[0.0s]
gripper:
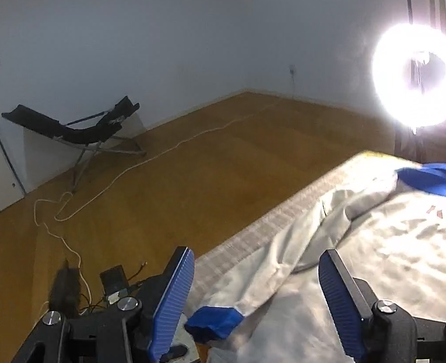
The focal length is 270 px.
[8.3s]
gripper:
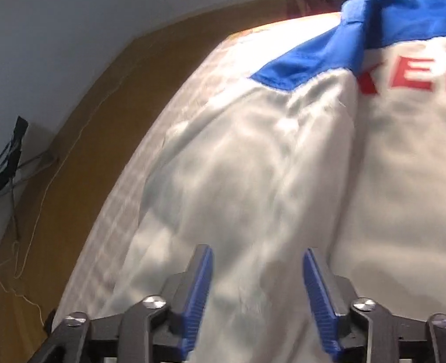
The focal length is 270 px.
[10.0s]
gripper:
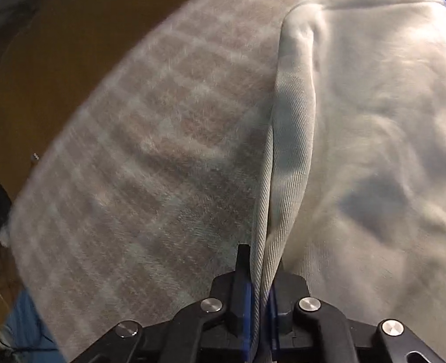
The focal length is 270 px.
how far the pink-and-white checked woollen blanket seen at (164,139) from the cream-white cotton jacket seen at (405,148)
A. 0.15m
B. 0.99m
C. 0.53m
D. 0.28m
A.
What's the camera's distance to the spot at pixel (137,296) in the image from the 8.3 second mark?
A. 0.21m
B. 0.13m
A.
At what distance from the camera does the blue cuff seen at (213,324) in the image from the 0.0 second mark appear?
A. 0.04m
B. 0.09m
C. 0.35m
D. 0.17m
C.
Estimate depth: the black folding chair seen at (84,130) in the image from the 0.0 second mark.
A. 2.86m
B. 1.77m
B.
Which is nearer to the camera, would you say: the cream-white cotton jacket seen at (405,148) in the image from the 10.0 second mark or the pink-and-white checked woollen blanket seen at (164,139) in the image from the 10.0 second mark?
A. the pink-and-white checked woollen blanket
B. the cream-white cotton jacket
B.
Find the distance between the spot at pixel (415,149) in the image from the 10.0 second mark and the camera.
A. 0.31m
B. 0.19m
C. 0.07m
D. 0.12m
D.
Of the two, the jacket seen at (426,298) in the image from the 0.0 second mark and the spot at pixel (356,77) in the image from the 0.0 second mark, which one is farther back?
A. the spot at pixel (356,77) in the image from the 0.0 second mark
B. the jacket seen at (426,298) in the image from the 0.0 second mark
A.
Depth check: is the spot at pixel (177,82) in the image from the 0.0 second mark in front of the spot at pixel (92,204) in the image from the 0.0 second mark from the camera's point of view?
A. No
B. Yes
A.
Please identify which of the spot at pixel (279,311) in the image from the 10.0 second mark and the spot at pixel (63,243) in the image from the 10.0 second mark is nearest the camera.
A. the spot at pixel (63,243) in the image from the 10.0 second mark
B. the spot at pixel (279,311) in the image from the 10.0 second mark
B.
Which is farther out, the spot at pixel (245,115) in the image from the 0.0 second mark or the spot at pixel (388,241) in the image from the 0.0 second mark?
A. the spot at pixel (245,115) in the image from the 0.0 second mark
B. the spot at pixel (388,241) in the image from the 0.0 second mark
A.
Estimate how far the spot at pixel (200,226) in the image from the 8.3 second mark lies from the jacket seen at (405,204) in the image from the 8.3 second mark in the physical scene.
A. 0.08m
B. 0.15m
B.
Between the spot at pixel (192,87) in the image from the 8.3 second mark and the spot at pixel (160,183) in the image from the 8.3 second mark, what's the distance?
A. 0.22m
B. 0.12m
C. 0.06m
A.
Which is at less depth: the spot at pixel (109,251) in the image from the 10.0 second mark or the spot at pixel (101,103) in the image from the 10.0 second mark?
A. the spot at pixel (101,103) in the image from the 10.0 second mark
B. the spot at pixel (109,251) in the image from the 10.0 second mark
B.
